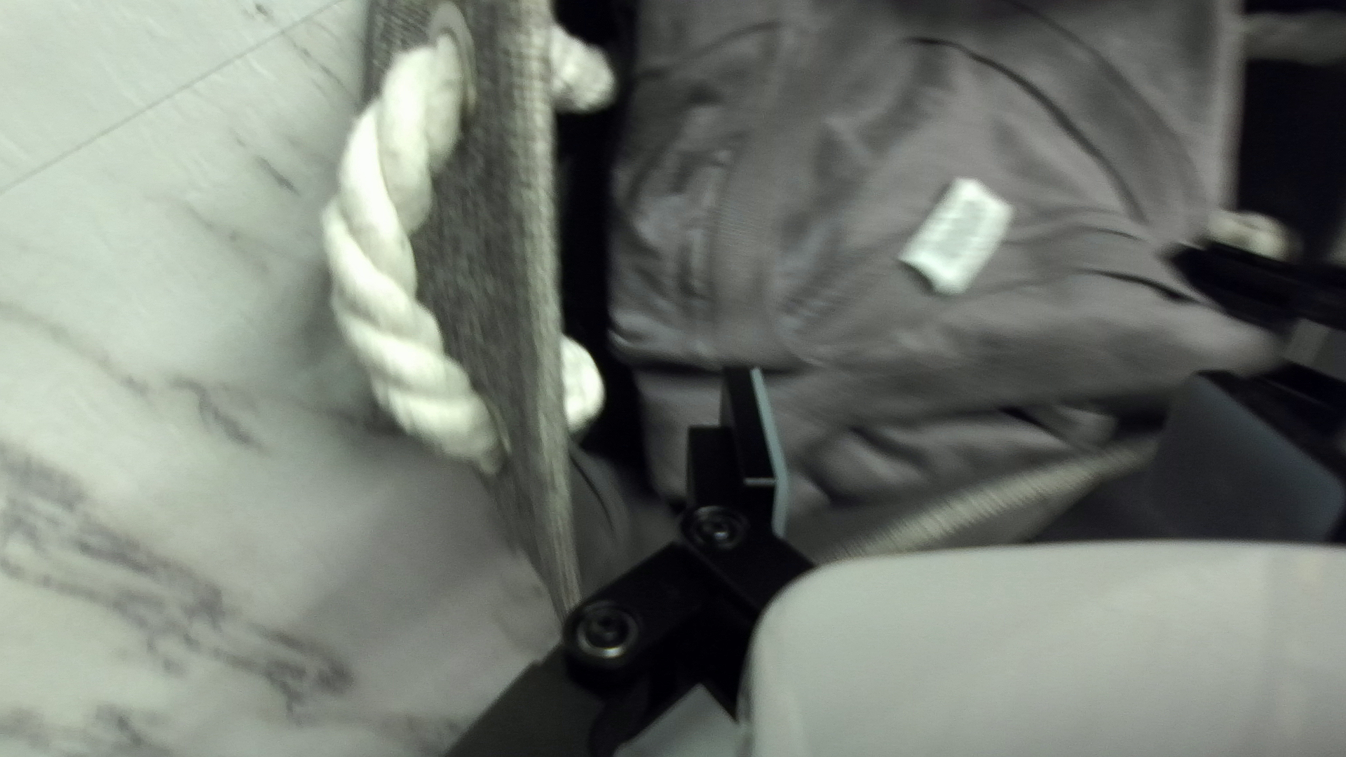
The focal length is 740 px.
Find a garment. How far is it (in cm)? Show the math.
Pixel: (820, 106)
Endpoints: (612, 261), (1162, 261)
Span in the image = 1162 - 612 = 550 px
Real span ≈ 17.6 cm
Distance = focal length · real span / span in the image = 740 · 17.6 / 550 = 23.7 cm
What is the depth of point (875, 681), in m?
0.068
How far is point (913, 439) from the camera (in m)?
0.242
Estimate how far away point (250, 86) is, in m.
0.193
